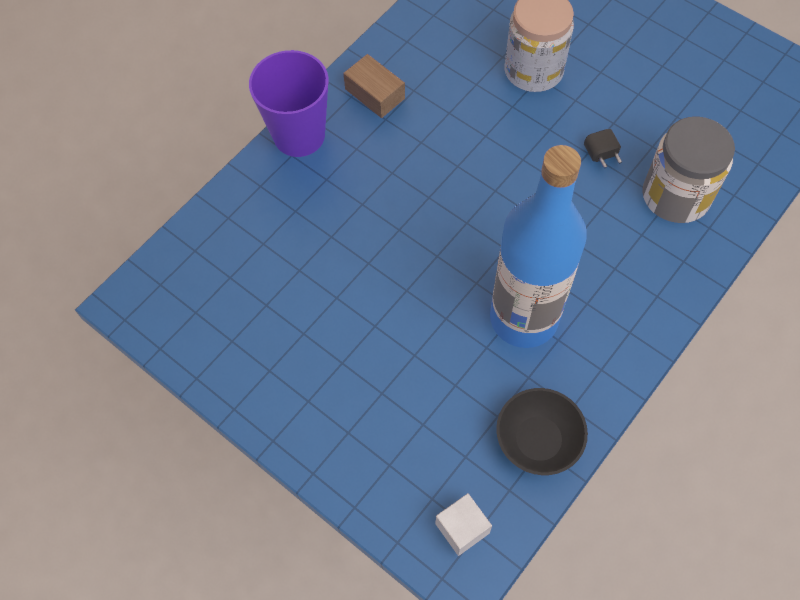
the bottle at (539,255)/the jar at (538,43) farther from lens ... jar
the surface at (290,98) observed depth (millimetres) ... 1116
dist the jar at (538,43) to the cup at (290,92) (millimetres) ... 296
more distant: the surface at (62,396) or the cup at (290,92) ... surface at (62,396)
